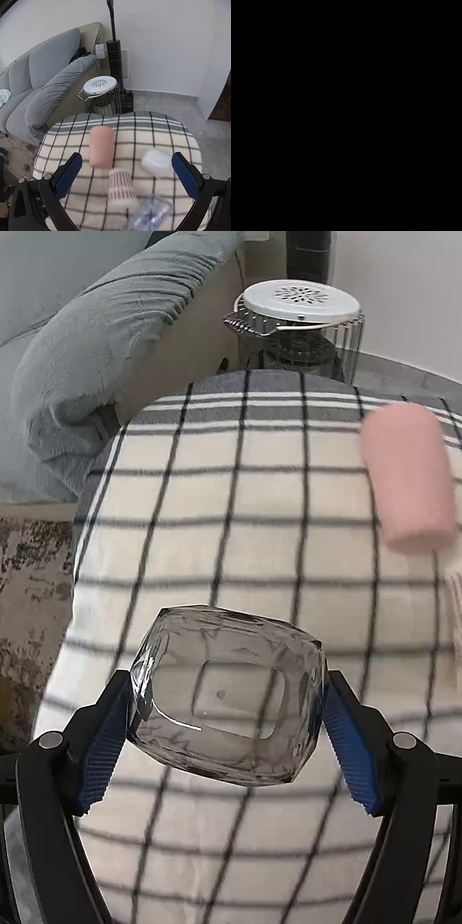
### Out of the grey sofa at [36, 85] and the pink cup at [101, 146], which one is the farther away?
grey sofa

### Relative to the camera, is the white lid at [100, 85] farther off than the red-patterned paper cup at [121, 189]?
yep

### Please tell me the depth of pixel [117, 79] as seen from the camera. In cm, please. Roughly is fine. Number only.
94

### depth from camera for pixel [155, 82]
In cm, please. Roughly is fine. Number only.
113

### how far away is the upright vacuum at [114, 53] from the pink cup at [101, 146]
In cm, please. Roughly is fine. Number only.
75

